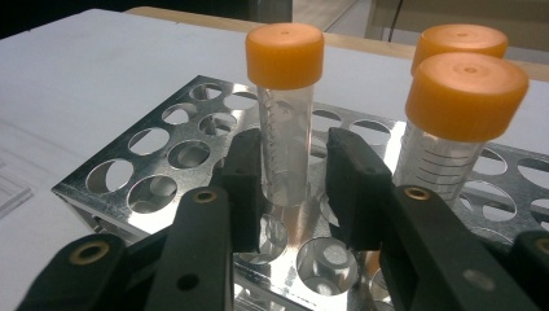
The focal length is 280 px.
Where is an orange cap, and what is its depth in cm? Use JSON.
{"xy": [285, 46], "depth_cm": 6.2}
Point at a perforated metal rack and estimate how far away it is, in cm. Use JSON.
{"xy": [124, 189], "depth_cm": 10.9}
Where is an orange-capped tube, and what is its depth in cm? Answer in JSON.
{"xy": [451, 38], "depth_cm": 7.2}
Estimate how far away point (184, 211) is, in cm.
6.4
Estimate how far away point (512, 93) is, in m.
0.05
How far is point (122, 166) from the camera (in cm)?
12.3
